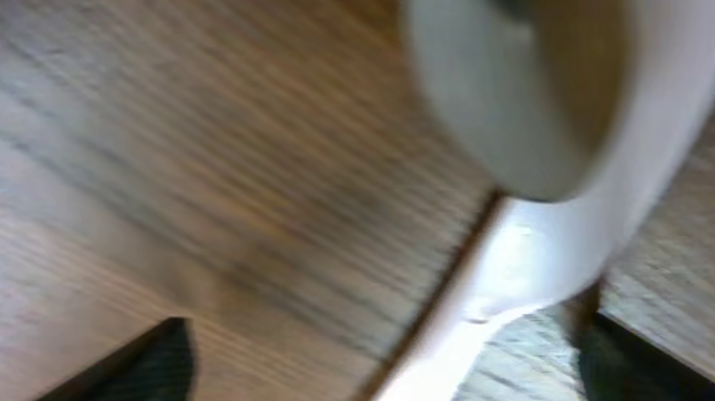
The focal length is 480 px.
### sideways offset the spoon @ column 546, row 246 vs gripper
Reply in plain English.
2.9 centimetres right, approximately.

### The spoon @ column 546, row 246: does the gripper go up or down in its camera picture to point straight at it? Reply in plain English.
Up, in the image.

